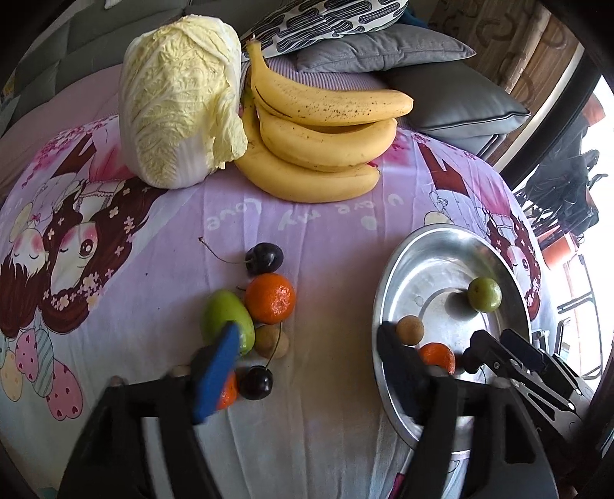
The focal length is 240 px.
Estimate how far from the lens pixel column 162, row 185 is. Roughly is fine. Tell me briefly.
20 cm or so.
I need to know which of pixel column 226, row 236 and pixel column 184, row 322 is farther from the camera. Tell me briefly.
pixel column 226, row 236
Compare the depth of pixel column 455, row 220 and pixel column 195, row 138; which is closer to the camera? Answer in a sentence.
I'd say pixel column 195, row 138.
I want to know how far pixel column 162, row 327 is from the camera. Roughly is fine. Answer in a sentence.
I'd say 16 cm.
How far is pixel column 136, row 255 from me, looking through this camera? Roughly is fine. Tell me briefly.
Roughly 18 cm.
